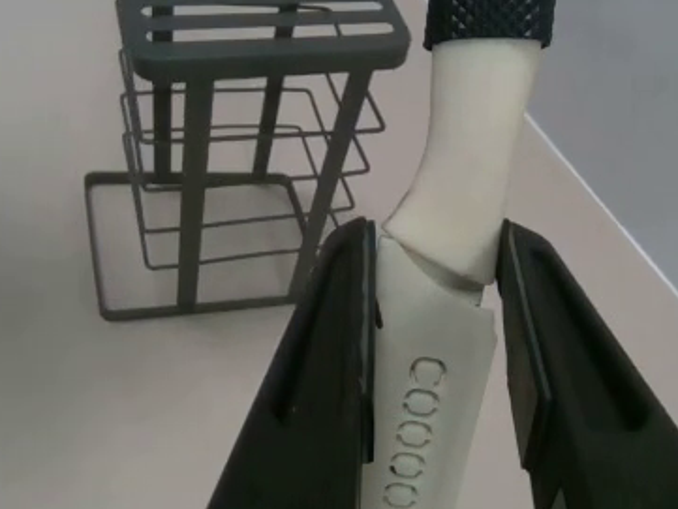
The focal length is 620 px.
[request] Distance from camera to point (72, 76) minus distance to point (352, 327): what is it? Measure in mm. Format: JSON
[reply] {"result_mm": 463}
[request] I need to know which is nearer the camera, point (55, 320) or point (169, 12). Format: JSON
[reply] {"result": "point (169, 12)"}
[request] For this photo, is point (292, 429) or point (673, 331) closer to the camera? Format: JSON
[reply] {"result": "point (292, 429)"}
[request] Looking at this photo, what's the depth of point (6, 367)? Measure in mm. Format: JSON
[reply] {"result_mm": 388}
